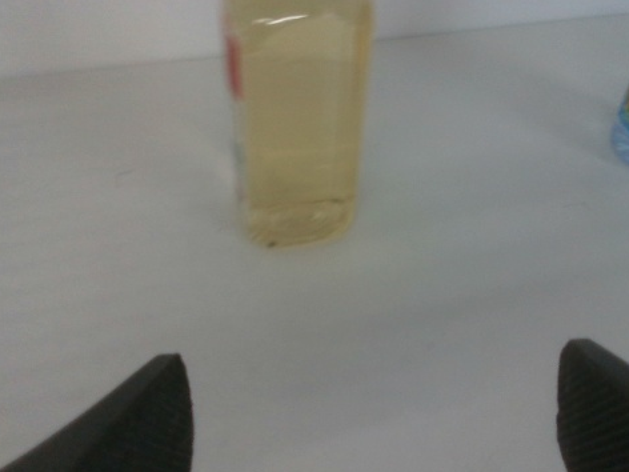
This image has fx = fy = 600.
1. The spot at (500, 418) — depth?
0.269 metres.
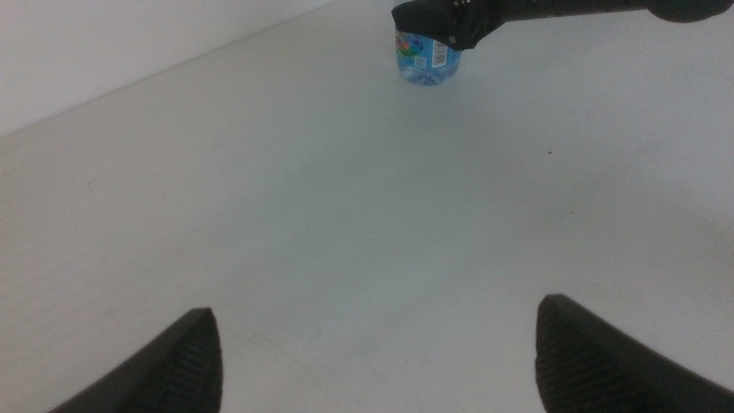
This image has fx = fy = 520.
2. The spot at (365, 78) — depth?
0.573 metres.
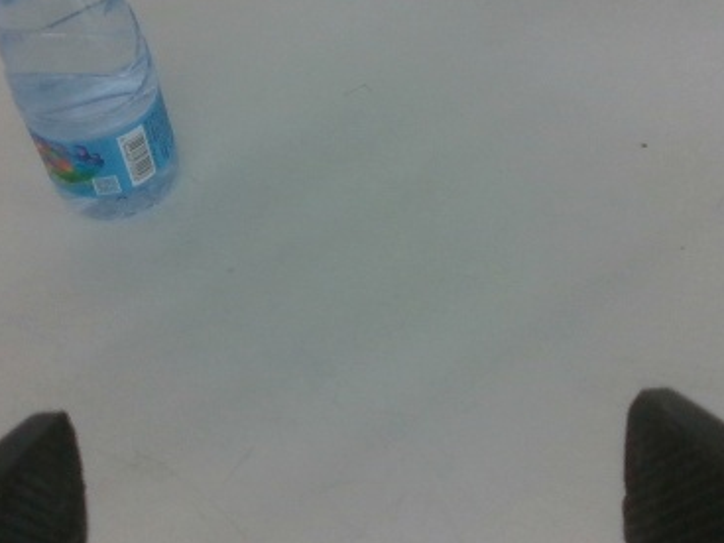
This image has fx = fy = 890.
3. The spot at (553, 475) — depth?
0.360 metres.
